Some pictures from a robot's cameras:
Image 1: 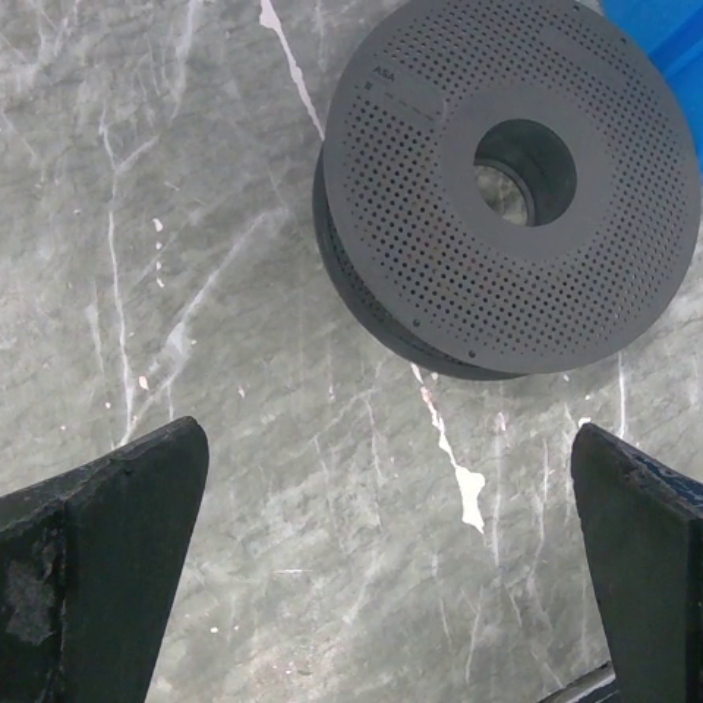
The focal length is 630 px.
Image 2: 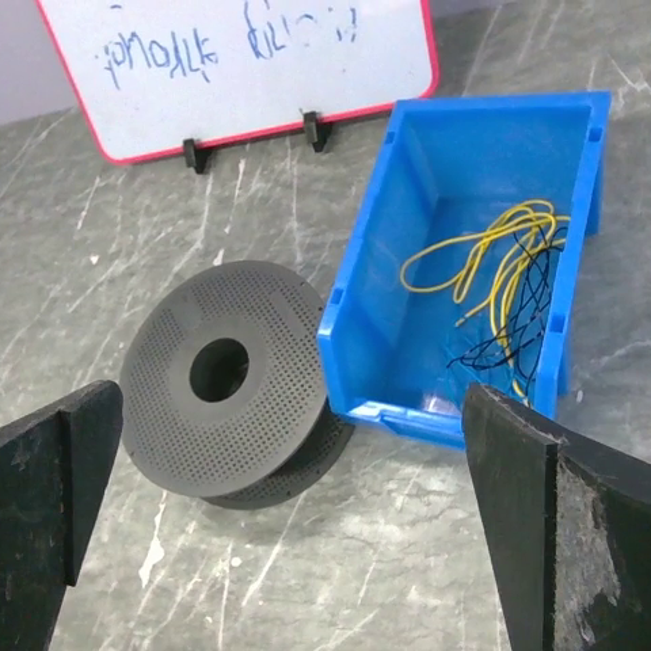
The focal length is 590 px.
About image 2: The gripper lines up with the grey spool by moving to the left.
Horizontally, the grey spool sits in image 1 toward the right.
